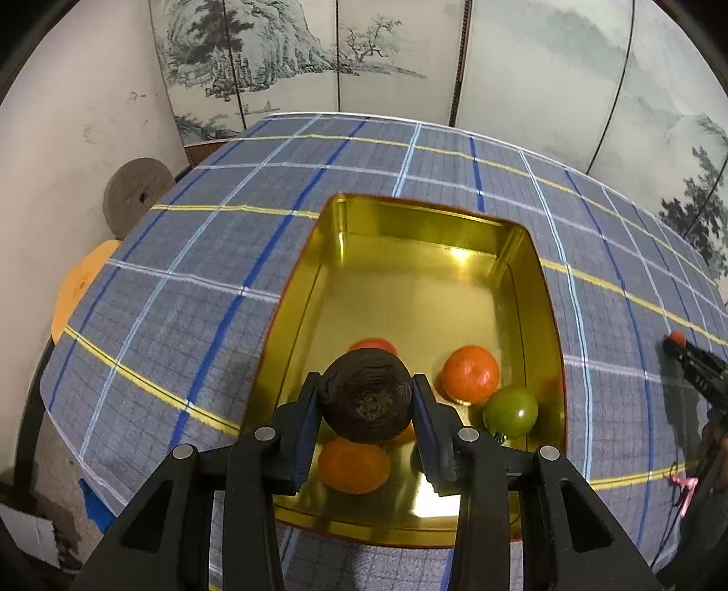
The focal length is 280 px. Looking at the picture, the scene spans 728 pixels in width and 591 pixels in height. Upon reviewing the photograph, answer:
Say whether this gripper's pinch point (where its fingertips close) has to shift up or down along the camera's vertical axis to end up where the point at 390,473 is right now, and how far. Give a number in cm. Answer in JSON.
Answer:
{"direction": "down", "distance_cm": 6.9}

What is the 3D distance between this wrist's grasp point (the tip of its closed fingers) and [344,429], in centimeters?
3.2

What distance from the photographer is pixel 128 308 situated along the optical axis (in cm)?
21.6

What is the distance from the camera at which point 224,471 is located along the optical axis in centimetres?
6.2

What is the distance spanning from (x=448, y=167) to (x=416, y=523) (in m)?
0.410

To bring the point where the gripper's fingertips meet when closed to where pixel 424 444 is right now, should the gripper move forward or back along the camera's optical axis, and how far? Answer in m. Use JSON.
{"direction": "back", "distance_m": 0.049}

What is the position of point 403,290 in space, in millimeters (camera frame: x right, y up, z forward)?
(32, 14, 228)

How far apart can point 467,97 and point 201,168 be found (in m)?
0.738

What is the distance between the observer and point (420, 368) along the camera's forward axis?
192mm

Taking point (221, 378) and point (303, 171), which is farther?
point (303, 171)

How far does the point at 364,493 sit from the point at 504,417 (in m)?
0.092

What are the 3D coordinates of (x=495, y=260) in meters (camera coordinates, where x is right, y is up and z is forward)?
(0.127, 0.046, 0.247)

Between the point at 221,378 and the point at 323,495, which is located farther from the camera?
the point at 221,378

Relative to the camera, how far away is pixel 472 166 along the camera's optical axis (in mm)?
361

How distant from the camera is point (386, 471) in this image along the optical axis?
13.4cm

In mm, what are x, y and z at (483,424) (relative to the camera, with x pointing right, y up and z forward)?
(81, -80, 166)

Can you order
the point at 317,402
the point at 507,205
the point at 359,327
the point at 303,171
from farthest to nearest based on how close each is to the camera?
the point at 303,171 → the point at 507,205 → the point at 359,327 → the point at 317,402

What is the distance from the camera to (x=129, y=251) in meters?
0.263

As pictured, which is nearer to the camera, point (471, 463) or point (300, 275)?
point (471, 463)

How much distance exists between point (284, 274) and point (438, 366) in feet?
0.490

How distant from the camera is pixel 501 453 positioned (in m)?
0.064

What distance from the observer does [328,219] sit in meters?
0.222

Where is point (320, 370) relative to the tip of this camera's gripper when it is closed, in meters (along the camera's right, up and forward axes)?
(-0.030, -0.009, 0.058)

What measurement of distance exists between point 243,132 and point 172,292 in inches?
16.06

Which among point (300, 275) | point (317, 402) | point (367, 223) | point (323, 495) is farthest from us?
point (367, 223)

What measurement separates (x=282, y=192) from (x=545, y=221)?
1.106 feet

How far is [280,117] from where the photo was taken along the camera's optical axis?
48.9 cm
